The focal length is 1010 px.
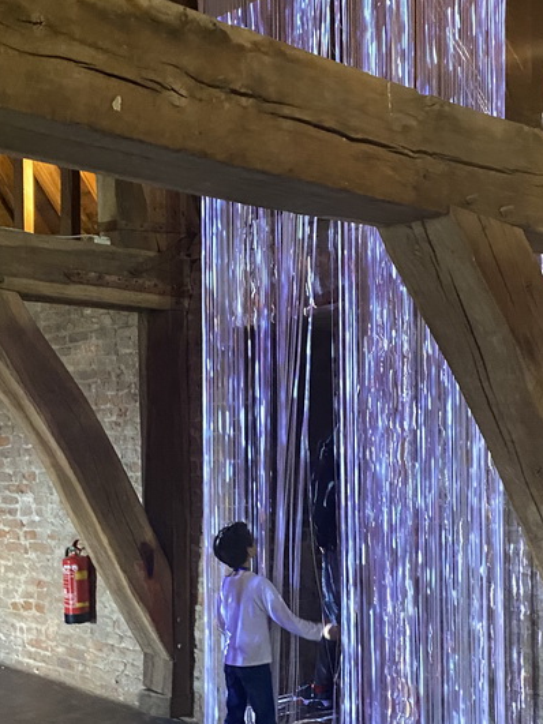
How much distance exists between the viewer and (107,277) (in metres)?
5.28

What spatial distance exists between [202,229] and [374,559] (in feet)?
6.34

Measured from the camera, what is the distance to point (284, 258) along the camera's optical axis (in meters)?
4.75

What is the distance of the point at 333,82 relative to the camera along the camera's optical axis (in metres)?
2.49

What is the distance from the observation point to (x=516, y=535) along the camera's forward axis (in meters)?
3.90

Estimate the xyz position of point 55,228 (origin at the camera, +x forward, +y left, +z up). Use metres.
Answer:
(8.00, 1.66, 1.01)

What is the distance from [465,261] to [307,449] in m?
2.02

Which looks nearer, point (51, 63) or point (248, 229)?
point (51, 63)

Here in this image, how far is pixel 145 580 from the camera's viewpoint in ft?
18.0

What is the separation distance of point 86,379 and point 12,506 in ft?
4.27

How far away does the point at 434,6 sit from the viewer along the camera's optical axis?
4.15m

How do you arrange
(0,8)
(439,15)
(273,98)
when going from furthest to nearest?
(439,15), (273,98), (0,8)

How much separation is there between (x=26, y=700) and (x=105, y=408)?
6.10 ft

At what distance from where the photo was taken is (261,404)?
4.83 m

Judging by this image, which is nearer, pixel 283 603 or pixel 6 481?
pixel 283 603

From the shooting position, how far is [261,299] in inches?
191

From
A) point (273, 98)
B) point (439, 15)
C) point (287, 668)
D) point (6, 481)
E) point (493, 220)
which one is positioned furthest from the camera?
point (6, 481)

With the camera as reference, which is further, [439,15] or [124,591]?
[124,591]

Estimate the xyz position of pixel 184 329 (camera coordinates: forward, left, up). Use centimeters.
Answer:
(566, 48, 17)

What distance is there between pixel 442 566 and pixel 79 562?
2.79 m

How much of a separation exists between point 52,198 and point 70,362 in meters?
1.89

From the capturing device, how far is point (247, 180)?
2.45 metres

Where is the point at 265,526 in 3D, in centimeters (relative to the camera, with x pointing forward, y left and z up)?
(484, 3, -80)
